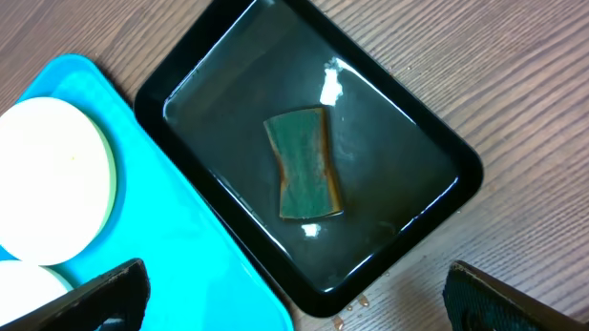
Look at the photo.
Distance (the green sponge at (304, 164), the surface at (231, 216)) (mm) = 93
closer: the surface at (108, 9) or the green sponge at (304, 164) = green sponge at (304, 164)
less depth (the surface at (241, 57) vs the surface at (481, 171)) = surface at (481, 171)
farthest of the surface at (18, 289) and the surface at (231, 216) = surface at (18, 289)
